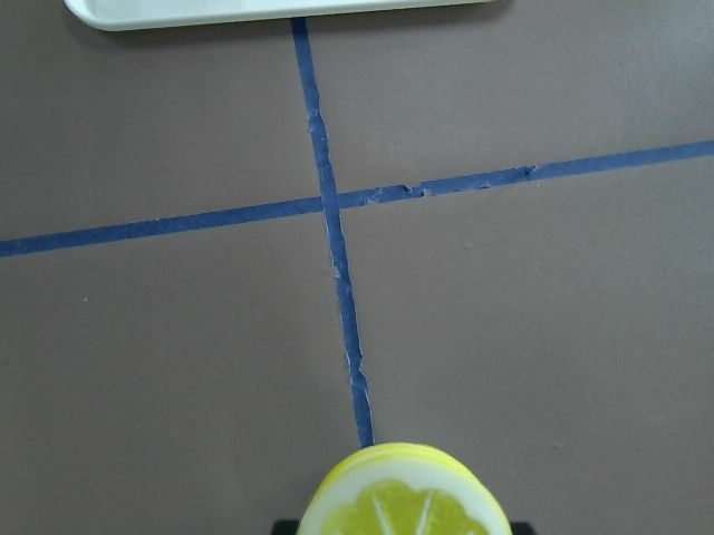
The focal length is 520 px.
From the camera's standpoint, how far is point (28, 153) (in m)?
0.318

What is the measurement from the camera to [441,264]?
0.317 meters

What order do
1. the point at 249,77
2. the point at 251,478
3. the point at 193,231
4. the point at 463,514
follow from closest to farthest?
the point at 463,514, the point at 251,478, the point at 193,231, the point at 249,77

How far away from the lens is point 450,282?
31.5cm

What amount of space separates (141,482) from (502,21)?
0.366m

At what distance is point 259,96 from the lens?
0.332 metres

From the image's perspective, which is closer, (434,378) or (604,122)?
(434,378)

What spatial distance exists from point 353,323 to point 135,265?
135 millimetres

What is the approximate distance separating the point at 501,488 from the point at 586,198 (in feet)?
0.607

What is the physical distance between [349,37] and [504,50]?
10.4cm

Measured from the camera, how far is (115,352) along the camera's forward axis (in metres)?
0.299

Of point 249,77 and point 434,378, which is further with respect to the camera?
point 249,77

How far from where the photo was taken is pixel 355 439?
29.6 centimetres

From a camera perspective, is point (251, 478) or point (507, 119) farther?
point (507, 119)

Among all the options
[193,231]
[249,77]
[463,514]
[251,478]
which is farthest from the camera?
[249,77]

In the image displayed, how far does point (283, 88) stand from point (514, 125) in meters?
0.152

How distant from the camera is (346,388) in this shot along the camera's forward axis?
30.1 cm

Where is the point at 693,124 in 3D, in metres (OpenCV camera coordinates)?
(0.223, -0.094, 0.342)

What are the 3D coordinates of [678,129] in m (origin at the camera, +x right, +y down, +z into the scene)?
(0.212, -0.090, 0.341)

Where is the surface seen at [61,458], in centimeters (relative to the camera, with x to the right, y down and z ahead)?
(-16.6, 10.8, 28.7)

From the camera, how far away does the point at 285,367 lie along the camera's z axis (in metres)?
0.302

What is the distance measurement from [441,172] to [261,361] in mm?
161

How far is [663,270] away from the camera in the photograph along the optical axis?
323mm
